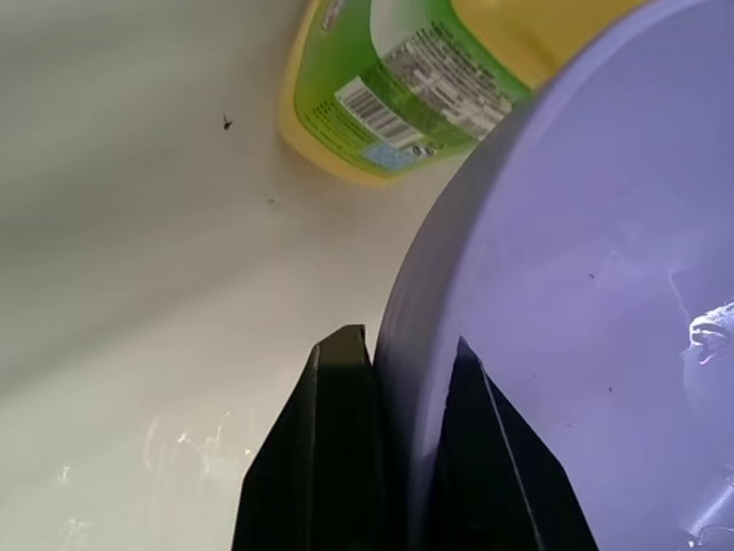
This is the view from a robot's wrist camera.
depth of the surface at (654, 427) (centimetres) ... 14.0
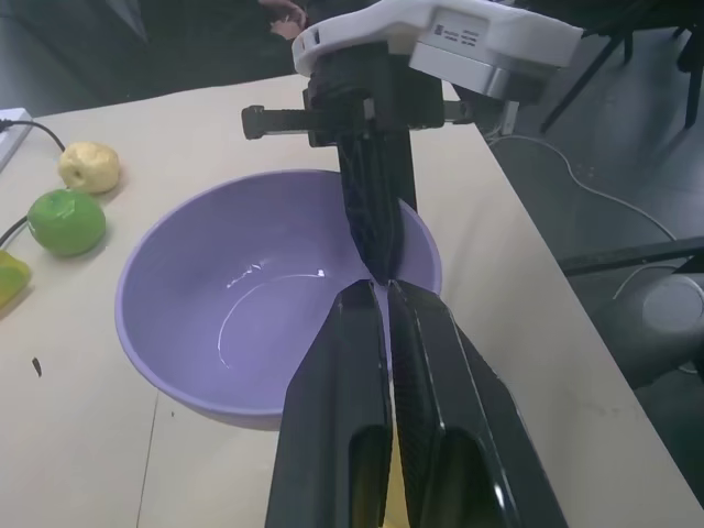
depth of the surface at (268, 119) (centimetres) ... 19.5
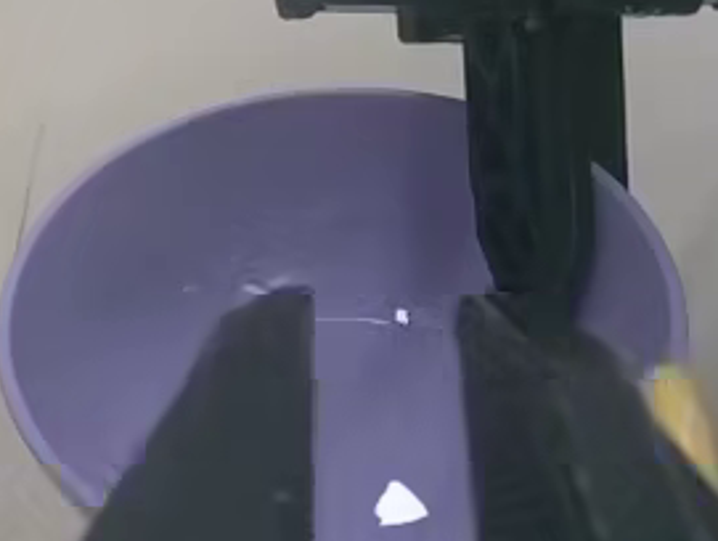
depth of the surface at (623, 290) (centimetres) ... 21.6
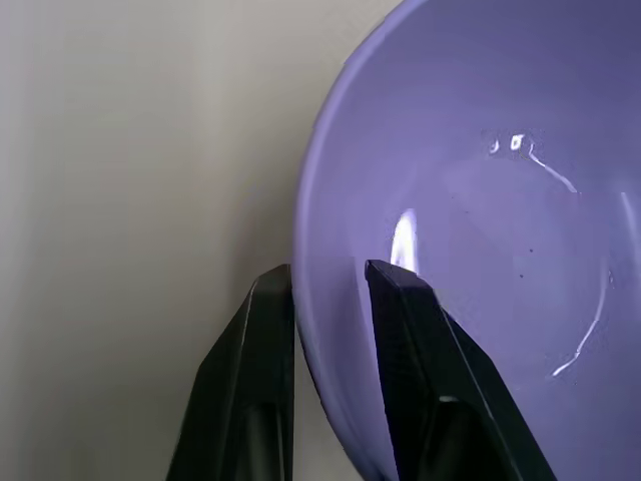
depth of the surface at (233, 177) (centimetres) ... 12.2
